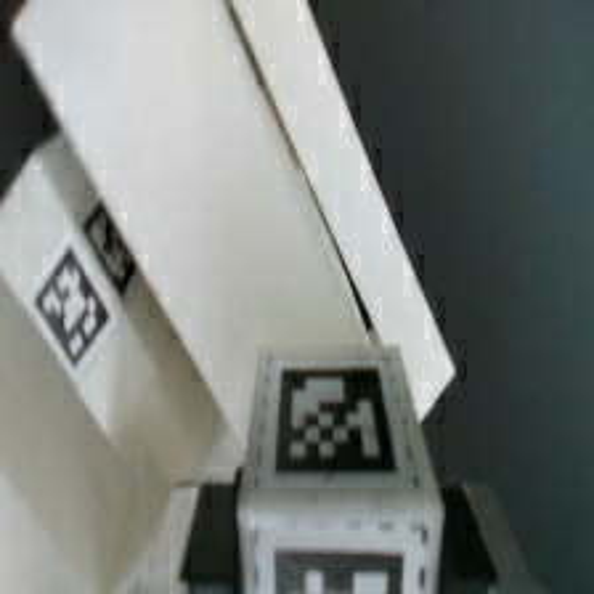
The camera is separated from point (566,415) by 23.4 cm.
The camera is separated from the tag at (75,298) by 16.3 cm.
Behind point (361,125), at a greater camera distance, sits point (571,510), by 5.4 cm.
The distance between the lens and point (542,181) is 20.8 cm.
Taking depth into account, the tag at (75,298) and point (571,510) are 27.0 cm apart.
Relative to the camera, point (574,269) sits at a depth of 21.8 cm.
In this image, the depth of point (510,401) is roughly 22.9 cm.
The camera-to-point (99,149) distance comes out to 8.4 cm.
